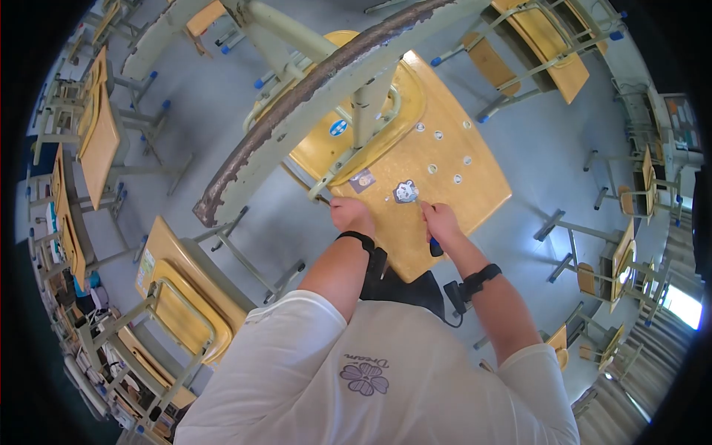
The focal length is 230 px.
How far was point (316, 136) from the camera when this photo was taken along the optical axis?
49.3 centimetres

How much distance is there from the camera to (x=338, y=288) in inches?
11.91

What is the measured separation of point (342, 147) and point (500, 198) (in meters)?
0.446

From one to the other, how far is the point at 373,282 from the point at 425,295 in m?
0.244

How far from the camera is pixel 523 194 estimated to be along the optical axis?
1490 mm

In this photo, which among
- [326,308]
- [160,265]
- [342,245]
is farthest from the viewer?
[160,265]

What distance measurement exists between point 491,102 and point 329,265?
1566 millimetres

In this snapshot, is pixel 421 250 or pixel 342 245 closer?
pixel 342 245

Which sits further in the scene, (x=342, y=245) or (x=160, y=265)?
(x=160, y=265)

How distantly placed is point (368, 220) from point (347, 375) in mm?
357

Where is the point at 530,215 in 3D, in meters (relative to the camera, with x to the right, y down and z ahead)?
(1.388, -0.073, 1.539)

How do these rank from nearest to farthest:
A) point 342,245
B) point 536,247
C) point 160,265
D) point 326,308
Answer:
point 326,308 < point 342,245 < point 160,265 < point 536,247

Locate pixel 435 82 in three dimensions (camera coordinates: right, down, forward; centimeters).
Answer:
(18.4, -36.8, 49.3)

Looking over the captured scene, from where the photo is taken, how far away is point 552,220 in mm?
1556

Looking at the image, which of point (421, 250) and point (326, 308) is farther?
point (421, 250)

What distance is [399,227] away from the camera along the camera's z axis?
1.825 ft

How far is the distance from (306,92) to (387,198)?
0.442 meters

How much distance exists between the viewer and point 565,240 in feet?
5.206

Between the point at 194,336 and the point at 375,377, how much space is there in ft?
2.348

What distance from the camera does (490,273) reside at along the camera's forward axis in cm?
35.5

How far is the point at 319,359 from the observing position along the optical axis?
19.7 cm

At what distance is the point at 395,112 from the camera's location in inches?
18.51

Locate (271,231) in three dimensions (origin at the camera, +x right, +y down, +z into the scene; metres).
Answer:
(-0.514, 0.043, 1.192)
